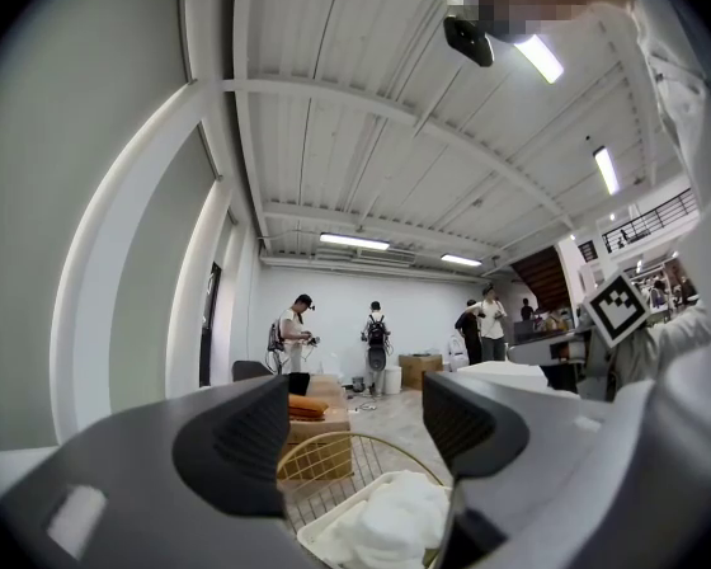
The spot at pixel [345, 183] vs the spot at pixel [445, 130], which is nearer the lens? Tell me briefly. Looks like the spot at pixel [445, 130].
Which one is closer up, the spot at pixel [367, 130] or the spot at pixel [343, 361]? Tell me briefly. the spot at pixel [367, 130]
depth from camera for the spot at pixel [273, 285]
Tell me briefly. Roughly 3.63 m.
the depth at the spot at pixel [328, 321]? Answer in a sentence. It's roughly 3.75 m from the lens.
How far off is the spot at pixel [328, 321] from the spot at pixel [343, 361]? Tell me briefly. approx 0.84 m
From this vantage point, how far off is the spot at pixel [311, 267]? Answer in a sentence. The depth is 3.94 m.
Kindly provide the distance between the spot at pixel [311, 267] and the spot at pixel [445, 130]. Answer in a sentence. I get 3.29 m.
